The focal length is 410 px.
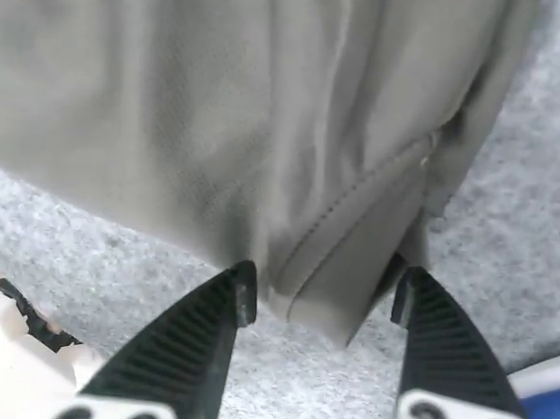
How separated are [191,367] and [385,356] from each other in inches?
4.68

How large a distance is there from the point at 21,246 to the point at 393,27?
19.7 cm

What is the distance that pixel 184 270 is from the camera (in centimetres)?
18.3

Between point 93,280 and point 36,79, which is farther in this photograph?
point 93,280

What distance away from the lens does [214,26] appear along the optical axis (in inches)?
4.43

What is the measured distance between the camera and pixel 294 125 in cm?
12.0

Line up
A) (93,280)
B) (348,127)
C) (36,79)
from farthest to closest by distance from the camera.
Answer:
(93,280)
(36,79)
(348,127)

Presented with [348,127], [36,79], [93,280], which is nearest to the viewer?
[348,127]

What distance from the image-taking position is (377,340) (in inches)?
7.01

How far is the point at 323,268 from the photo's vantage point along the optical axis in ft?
0.451

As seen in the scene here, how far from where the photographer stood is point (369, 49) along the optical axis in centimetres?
10.3

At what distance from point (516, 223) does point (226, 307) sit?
9.3 cm

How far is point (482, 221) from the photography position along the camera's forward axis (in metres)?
0.132

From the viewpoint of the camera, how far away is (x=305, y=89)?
0.371 ft

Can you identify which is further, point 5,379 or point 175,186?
point 5,379

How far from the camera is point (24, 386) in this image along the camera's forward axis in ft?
0.695

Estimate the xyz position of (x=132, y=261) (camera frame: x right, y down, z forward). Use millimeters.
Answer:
(-67, 24, 188)

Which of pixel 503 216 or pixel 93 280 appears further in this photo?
pixel 93 280

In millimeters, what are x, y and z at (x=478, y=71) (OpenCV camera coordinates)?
(48, -34, 100)

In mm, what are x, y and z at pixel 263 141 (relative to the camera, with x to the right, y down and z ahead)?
(-5, -21, 129)

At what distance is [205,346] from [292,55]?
7.7 centimetres

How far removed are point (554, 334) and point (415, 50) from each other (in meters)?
0.121

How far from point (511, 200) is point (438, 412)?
0.256 feet
